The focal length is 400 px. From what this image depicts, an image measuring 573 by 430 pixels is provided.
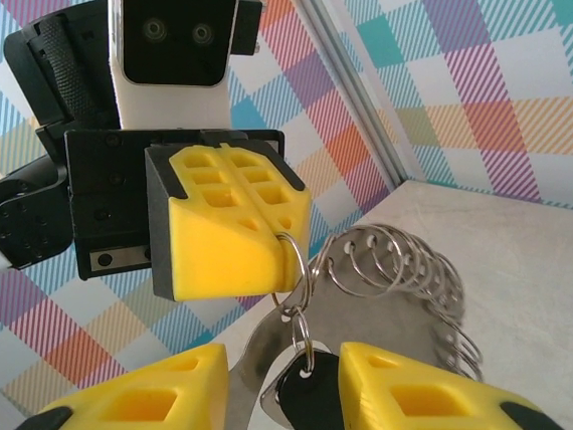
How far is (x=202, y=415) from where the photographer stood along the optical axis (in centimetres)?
6.8

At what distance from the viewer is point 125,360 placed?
2.566 ft

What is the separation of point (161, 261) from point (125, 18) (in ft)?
0.278

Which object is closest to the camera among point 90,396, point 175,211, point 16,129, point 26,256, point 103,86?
point 90,396

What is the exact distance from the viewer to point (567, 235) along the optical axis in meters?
0.534

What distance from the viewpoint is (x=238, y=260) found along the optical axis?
0.115 meters

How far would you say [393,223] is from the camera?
775 mm

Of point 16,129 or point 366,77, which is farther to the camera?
point 366,77

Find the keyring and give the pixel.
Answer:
(401, 273)

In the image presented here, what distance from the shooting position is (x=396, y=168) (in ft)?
2.993

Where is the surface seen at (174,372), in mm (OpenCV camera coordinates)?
(-22, 30, 75)

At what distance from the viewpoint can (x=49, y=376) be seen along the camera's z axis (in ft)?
2.393

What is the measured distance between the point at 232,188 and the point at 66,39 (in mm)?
143

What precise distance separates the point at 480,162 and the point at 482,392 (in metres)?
0.705

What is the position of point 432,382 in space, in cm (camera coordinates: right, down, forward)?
(2.6, 3.0, 7.1)

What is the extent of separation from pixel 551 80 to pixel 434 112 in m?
0.221

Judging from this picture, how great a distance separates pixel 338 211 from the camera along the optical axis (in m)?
0.907
